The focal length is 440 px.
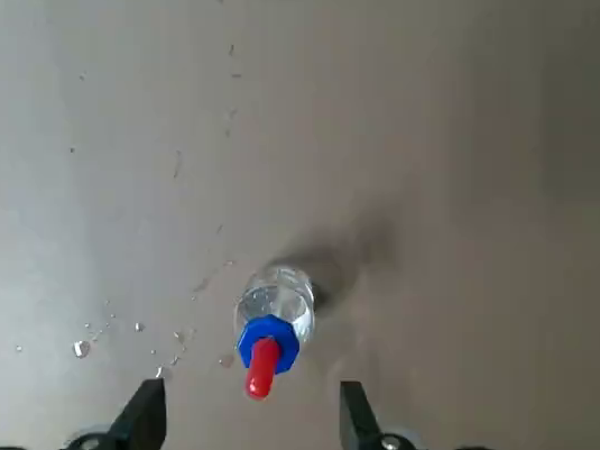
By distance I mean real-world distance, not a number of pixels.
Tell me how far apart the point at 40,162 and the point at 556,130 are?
40.3 centimetres

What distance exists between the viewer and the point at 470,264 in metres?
0.355

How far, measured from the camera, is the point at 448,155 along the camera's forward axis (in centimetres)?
34.2

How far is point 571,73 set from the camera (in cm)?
33.4

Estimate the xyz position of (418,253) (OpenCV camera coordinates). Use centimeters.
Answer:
(9.5, 2.3, 35.3)

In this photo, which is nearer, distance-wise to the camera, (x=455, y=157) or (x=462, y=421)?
(x=455, y=157)

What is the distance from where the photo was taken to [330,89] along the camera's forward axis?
0.333 meters

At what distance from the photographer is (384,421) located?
1.228 ft

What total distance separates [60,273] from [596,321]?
1.464ft

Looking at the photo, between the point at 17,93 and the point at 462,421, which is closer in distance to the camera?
the point at 17,93

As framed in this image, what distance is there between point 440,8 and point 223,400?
356 millimetres

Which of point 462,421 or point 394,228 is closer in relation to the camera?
point 394,228

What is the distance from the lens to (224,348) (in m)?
0.363

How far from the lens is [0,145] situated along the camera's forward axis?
33.6 centimetres

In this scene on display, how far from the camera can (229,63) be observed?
1.082ft

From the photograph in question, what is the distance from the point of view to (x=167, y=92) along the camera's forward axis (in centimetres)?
33.2

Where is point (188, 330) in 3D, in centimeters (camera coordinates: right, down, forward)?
(-9.4, 9.0, 36.0)

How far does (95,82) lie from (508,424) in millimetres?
444

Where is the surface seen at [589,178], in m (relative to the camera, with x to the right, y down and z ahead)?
(0.223, -0.035, 0.346)

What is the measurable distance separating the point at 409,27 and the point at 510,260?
0.646ft

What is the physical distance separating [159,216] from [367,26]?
0.703 feet
